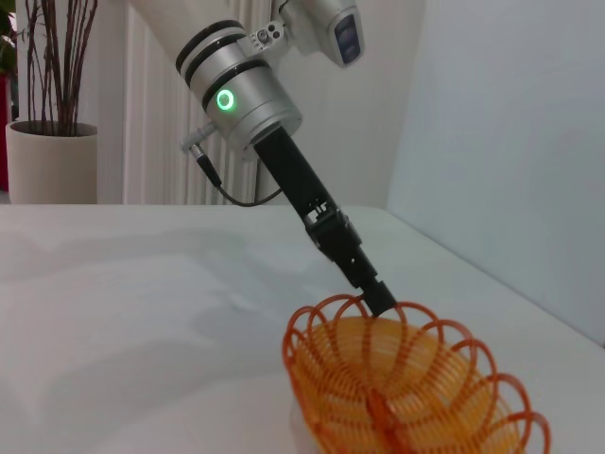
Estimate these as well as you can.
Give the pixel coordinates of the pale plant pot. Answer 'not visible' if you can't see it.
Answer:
<47, 162>
